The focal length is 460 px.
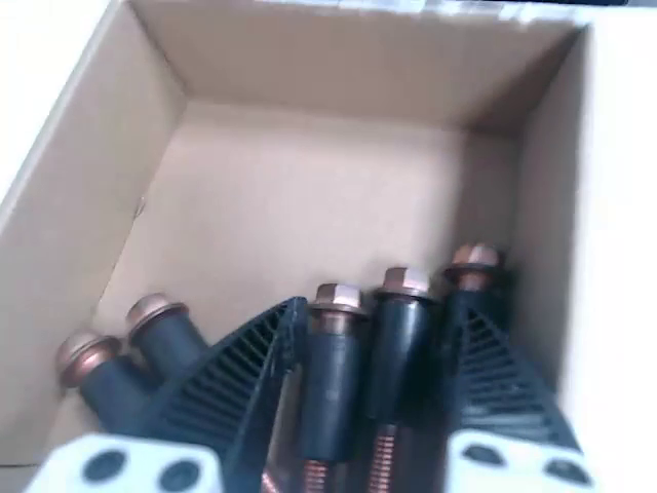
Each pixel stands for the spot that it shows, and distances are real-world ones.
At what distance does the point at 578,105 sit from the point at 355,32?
0.248 ft

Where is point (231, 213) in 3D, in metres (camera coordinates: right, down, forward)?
(-0.043, -0.014, 0.186)

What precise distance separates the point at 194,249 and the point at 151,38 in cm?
8.4

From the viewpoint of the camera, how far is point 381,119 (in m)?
0.195

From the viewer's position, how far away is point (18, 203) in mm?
144

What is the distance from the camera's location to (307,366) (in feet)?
0.473

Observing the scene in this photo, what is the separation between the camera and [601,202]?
12.1 cm

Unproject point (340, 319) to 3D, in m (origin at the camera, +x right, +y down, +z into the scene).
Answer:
(0.001, 0.023, 0.146)

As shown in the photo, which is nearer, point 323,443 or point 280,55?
point 323,443

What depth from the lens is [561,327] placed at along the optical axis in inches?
4.50

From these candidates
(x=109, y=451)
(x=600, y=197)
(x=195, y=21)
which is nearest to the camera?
(x=109, y=451)

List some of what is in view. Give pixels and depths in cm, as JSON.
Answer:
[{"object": "black sleeve", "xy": [402, 349], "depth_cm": 14.2}, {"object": "copper-headed bolt", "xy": [408, 279], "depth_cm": 14.8}]

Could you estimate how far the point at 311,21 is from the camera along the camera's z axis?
6.28 inches

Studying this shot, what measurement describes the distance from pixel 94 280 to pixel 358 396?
0.361 feet

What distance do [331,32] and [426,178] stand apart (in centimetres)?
6.4

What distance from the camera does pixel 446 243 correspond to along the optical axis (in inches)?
6.68

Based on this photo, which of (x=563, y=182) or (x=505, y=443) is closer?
(x=505, y=443)

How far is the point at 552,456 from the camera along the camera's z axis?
2.95 inches
